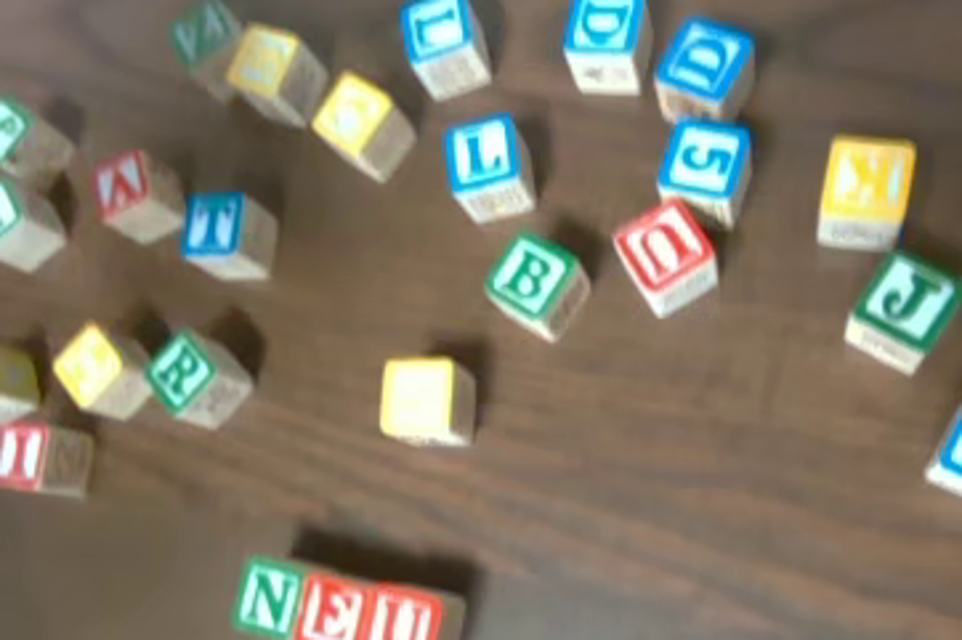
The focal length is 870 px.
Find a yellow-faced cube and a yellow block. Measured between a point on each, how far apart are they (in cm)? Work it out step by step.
Yellow-faced cube: at (426, 381), depth ≈ 35.4 cm
Yellow block: at (870, 173), depth ≈ 31.9 cm
Gap across the image ≈ 18.5 cm
Depth gap = 35.4 − 31.9 = 3.5 cm
Straight-line distance = √(gap across the image² + depth gap²) = √(18.5² + 3.5²) = 18.8 cm
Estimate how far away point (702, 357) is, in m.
0.36
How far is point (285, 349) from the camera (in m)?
0.41
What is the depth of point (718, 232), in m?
0.36
